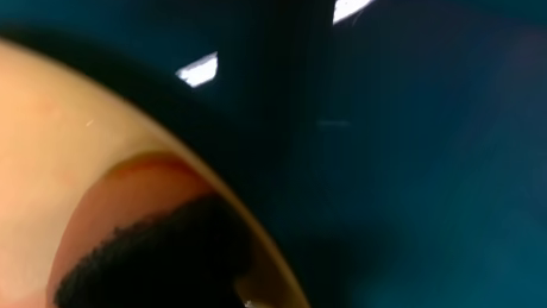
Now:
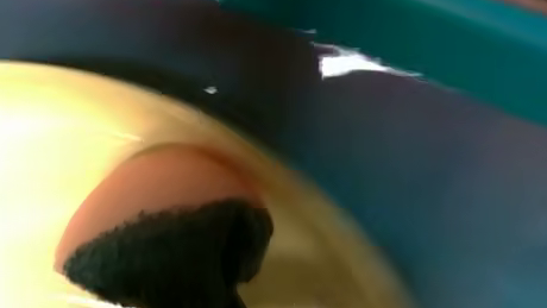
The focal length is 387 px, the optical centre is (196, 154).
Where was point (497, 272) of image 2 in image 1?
[394, 170]
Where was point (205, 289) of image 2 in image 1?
on the gripper
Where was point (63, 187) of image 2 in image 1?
out of view
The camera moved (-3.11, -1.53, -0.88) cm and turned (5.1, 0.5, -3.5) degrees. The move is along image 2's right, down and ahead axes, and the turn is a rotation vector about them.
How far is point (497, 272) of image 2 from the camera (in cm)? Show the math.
Match in image 1: (394, 170)
Lens distortion: small
Corrected for the turn = (394, 170) rotated by (-5.1, -0.5, 3.5) degrees = (389, 217)
Shift in x = 389 - 497 = -108 px
Pixels from centre = 389 - 196 = 193 px
Depth = (focal length * move right - pixels from centre * move ahead) / shift = (387 * (-3.11) - 193 * (-0.88)) / (-108) = (-1203.57 - (-169.84)) / (-108) = -1033.73 / (-108) = 9.6 cm
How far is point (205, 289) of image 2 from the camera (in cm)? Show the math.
Match in image 1: it moves with the camera, so can't triangulate
Estimated depth ≈ 7.4 cm
